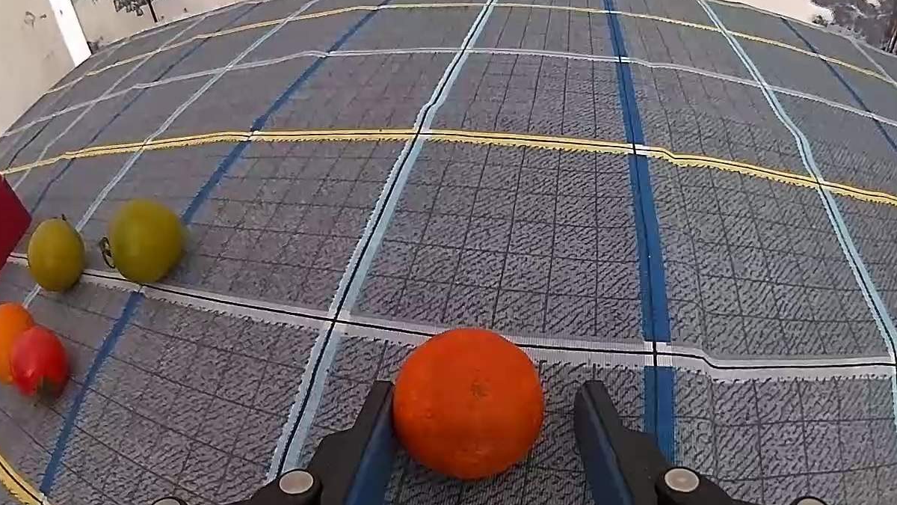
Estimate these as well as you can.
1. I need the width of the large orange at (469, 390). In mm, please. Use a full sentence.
For the large orange at (469, 390), the width is 35 millimetres.
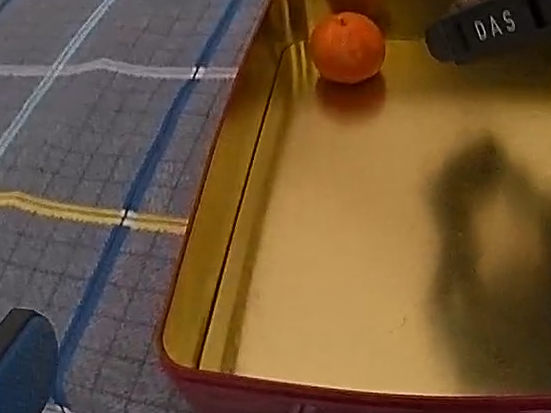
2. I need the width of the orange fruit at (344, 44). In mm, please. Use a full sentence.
For the orange fruit at (344, 44), the width is 39 millimetres.
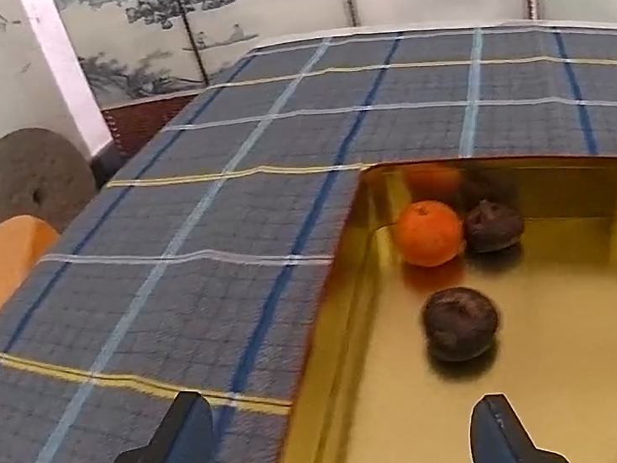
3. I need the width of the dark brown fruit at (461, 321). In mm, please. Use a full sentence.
For the dark brown fruit at (461, 321), the width is 37 millimetres.
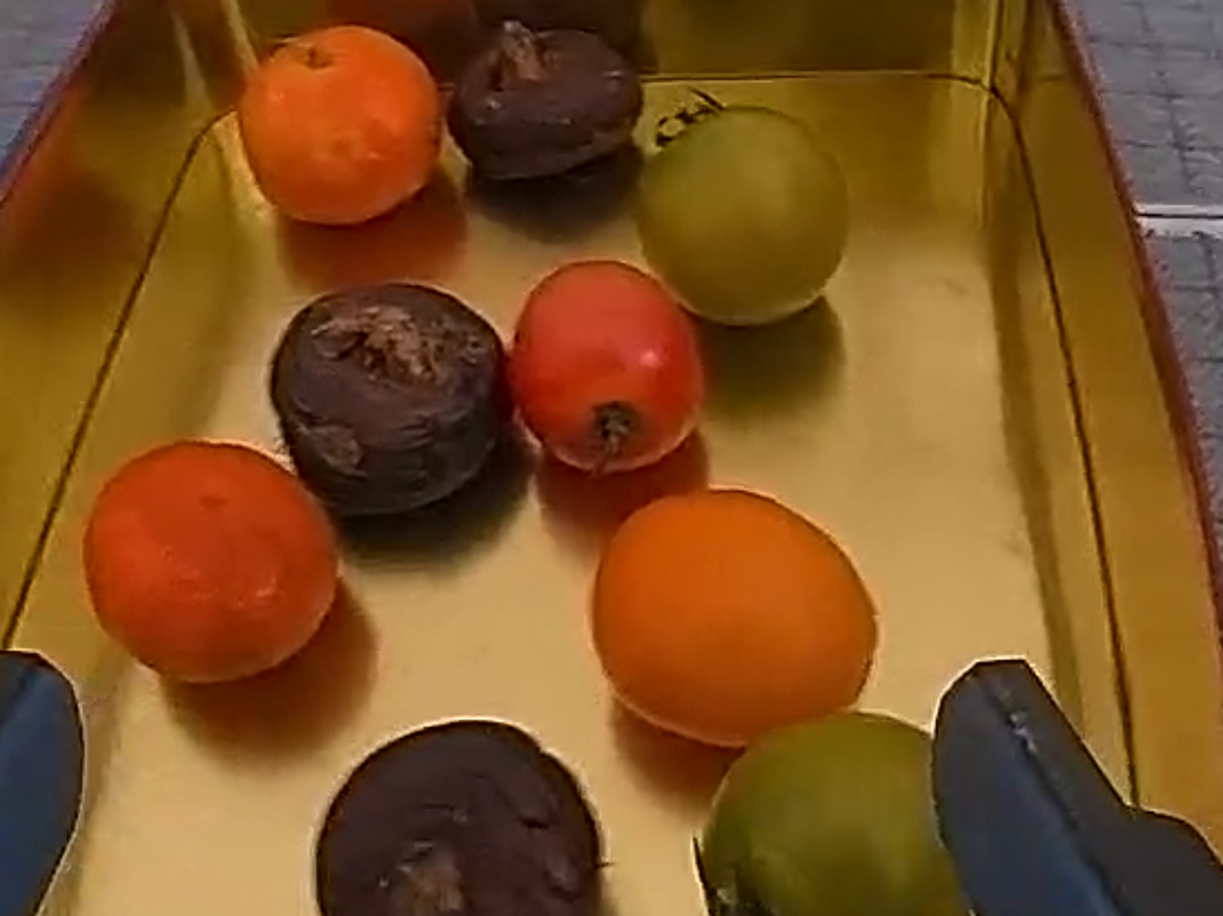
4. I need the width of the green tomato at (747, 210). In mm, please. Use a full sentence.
For the green tomato at (747, 210), the width is 36 millimetres.
